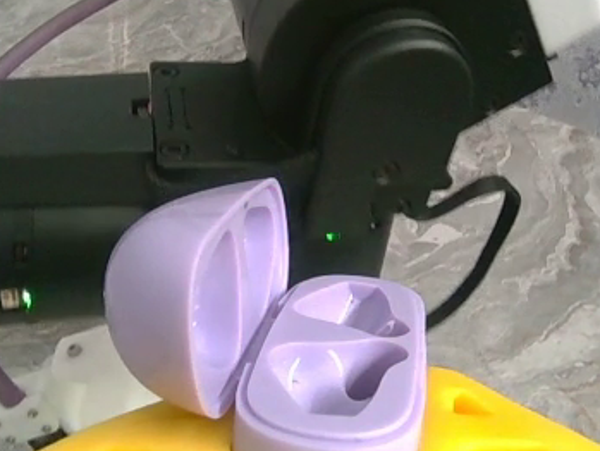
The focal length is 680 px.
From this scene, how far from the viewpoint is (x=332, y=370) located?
8.0 cm

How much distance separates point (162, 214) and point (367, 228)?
10.8 cm

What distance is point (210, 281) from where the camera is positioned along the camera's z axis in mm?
79

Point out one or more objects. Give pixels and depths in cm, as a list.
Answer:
- lavender charging case [330, 360]: 8.0 cm

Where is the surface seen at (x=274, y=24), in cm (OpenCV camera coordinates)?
(-0.6, -4.4, 14.4)

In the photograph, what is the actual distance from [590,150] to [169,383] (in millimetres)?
621

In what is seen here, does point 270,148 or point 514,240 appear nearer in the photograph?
point 270,148

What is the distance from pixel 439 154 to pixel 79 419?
16.3cm

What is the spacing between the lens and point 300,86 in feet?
0.504

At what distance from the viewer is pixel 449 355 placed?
1.381 ft

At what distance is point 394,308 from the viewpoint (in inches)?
3.67

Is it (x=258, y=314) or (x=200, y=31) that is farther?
(x=200, y=31)

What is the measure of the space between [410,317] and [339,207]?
80mm

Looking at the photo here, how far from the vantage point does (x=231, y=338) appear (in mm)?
80

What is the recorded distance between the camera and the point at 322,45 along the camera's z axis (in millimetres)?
147

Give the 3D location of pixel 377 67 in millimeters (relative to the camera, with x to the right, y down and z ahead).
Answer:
(16, -33, 139)

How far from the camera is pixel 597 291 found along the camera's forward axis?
1.575 feet

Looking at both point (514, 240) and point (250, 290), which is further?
point (514, 240)
